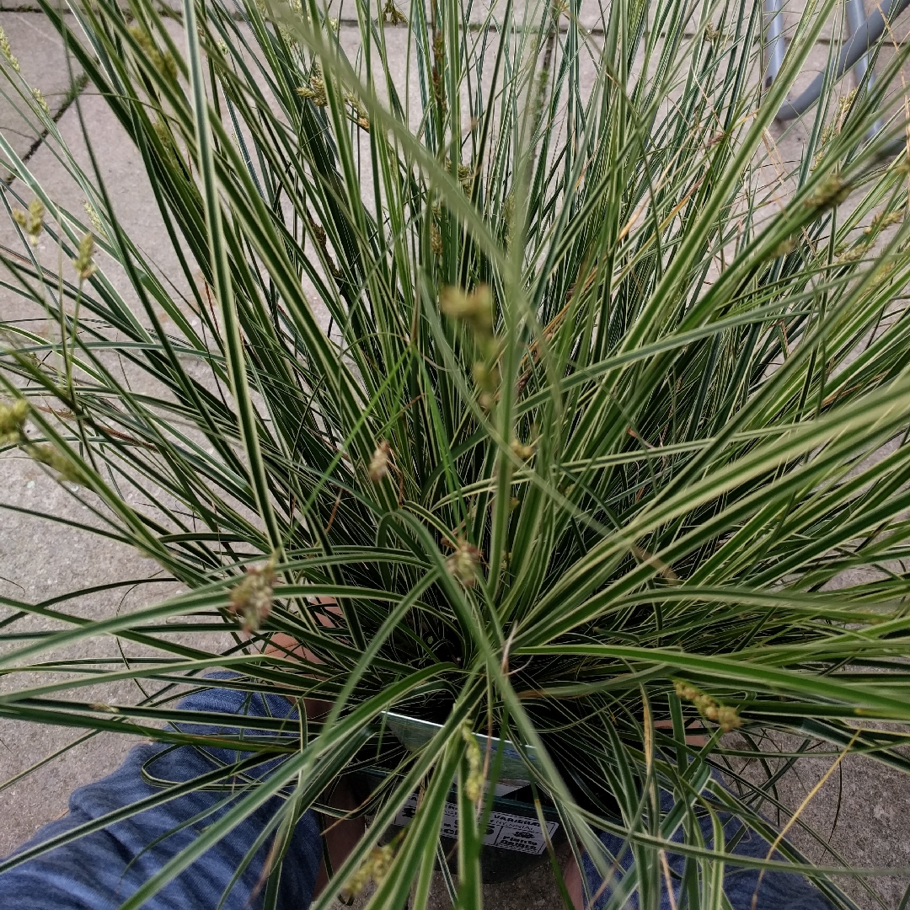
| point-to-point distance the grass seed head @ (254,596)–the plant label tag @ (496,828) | 33cm |
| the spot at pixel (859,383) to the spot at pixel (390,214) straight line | 27cm |
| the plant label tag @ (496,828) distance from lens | 59cm |
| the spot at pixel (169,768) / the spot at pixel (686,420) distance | 37cm |
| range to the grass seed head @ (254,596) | 32cm |
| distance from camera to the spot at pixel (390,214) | 55cm |
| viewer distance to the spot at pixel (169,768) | 60cm |
